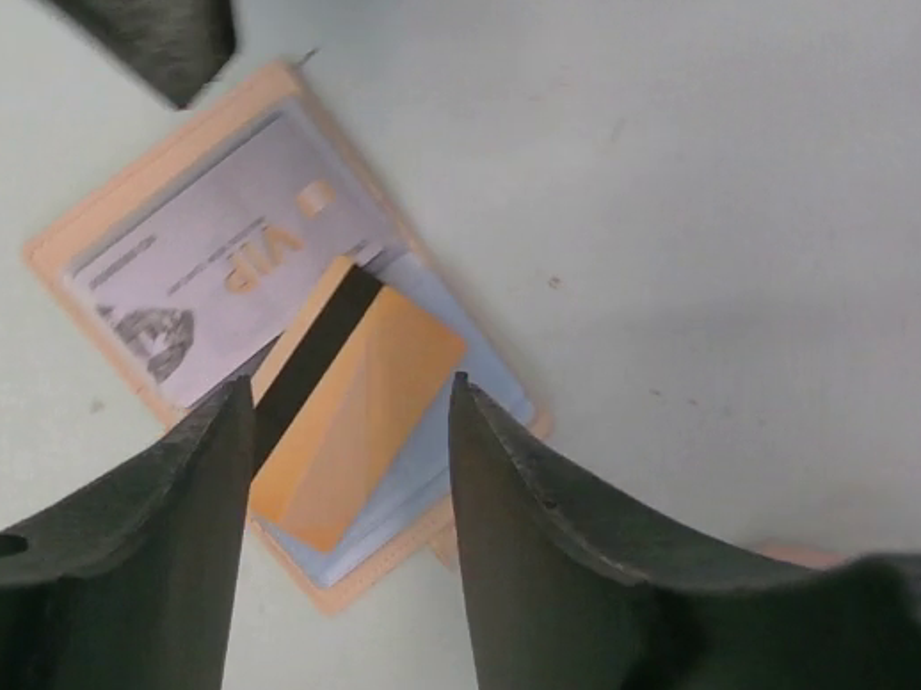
How far must the end effector move forward until its tips are level with the grey VIP card at (201, 265)? 3.3 inches
Locate the holder and estimate the distance from the camera (inches). (63, 251), 9.5 inches
